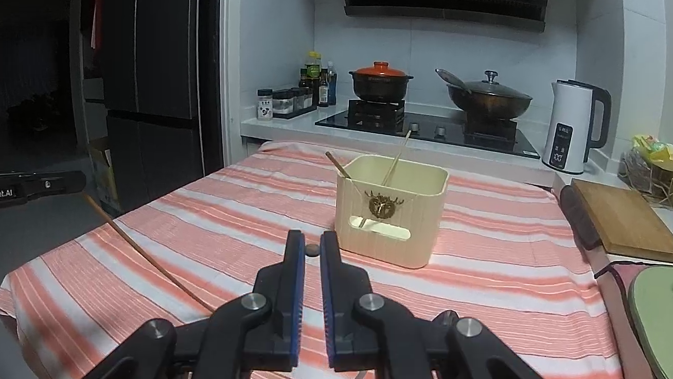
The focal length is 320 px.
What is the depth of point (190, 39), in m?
1.07
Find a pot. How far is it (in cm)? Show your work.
Pixel: (376, 83)
Endpoints: (353, 82), (408, 82)
Span in pixels = 408 - 353 = 55 px
True span ~ 20.7 cm
Distance = focal length * true span / span in pixels = 320 * 20.7 / 55 = 120.4 cm
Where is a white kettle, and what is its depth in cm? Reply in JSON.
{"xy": [571, 139], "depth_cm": 62.3}
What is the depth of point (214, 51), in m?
1.00
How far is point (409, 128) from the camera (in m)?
1.04
